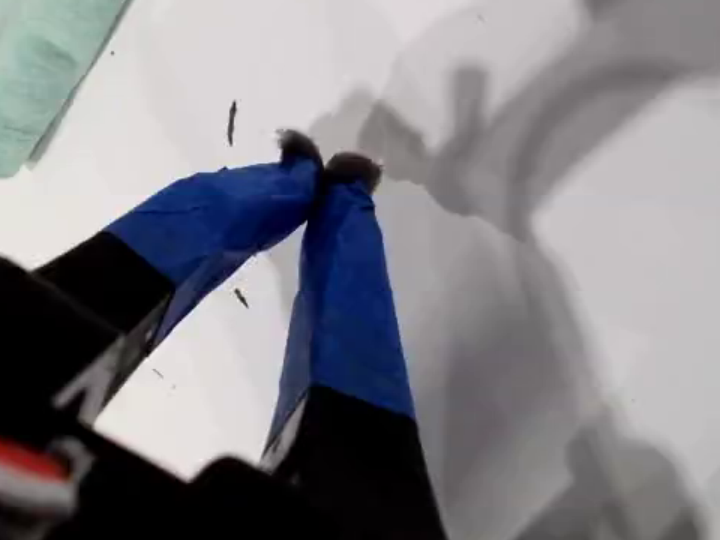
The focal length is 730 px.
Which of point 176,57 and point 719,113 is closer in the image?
point 719,113

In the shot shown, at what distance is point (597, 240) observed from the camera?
17.6 centimetres

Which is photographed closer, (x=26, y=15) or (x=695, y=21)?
(x=695, y=21)

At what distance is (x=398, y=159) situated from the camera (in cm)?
19.7

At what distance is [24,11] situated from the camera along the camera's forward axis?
0.783ft

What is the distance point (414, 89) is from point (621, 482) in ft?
0.360

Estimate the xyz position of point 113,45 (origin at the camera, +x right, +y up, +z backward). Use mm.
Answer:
(-84, 76, -244)

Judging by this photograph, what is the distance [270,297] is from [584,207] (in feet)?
0.325

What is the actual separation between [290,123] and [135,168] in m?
0.069

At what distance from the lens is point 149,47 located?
0.235 m

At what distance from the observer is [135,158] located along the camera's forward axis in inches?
9.78

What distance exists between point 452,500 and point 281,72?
0.429 feet

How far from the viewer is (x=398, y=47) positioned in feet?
0.624

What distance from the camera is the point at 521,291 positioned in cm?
18.8

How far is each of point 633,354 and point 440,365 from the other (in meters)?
0.050

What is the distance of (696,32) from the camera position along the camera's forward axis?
15.7 centimetres

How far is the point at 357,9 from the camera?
19.4cm

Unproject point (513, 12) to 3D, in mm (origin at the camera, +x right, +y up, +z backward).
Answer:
(36, 61, -174)

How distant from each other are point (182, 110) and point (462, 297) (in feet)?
0.357

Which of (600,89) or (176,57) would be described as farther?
(176,57)

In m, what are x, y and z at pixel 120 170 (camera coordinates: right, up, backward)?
(-0.084, 0.035, -0.254)
